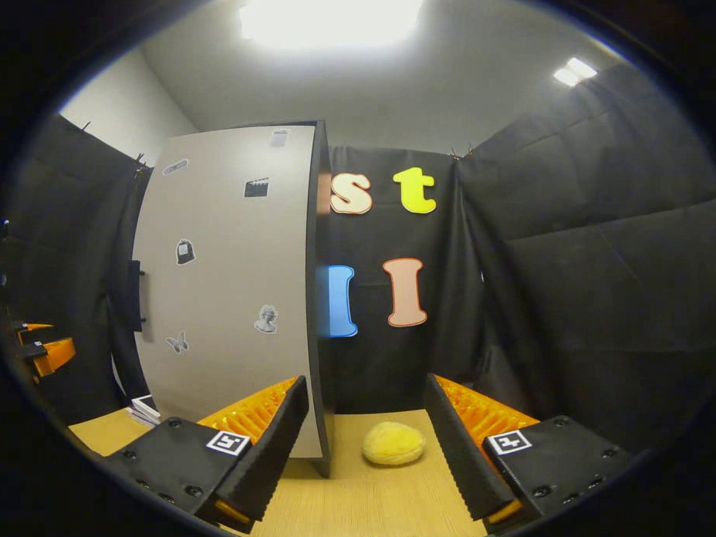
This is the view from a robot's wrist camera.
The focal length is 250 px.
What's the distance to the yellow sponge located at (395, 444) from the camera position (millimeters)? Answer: Maybe 438 mm.
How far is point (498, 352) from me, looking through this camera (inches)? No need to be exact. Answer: Maybe 32 in.
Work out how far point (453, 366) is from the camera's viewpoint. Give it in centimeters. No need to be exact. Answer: 91 cm, roughly.
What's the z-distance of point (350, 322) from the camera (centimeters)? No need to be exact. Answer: I'd estimate 91 cm.
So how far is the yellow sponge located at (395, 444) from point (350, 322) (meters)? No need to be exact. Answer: I'd say 0.54 m.
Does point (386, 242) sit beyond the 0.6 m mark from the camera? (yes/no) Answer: Yes
